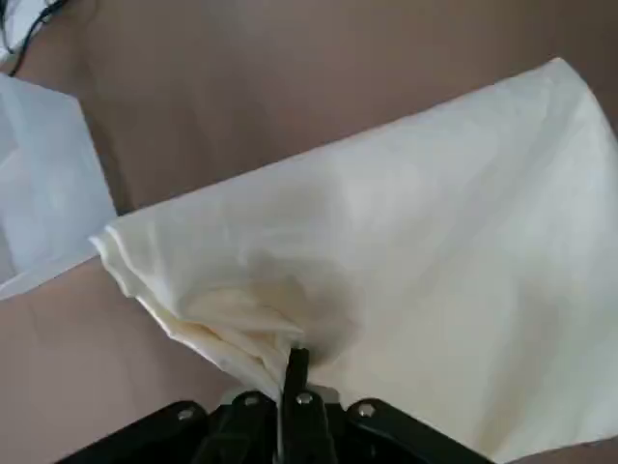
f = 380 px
So how far away from us is the spot at 294,241 in this picture (inches)? Leave out the unit. Answer: 7.5
please estimate depth for the spot at 542,117
In inches, please. Leave out the unit. Answer: 8.0
Checking: how far is the spot at 373,165 from the spot at 13,312 (inches)? Leave out the unit. Answer: 30.7
